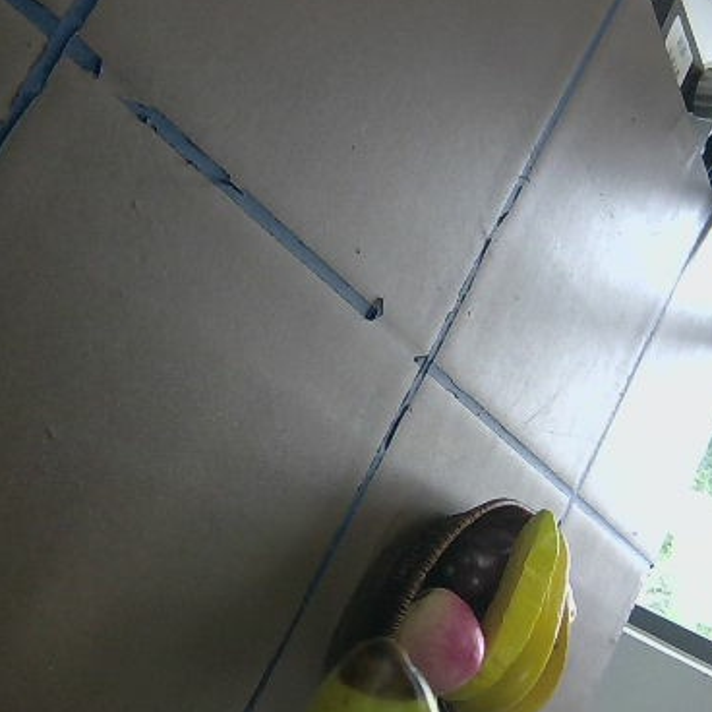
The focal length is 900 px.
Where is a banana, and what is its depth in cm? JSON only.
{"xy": [519, 600], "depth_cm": 75.3}
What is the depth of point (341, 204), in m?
0.578
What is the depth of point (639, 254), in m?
0.958
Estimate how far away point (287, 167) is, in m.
0.532
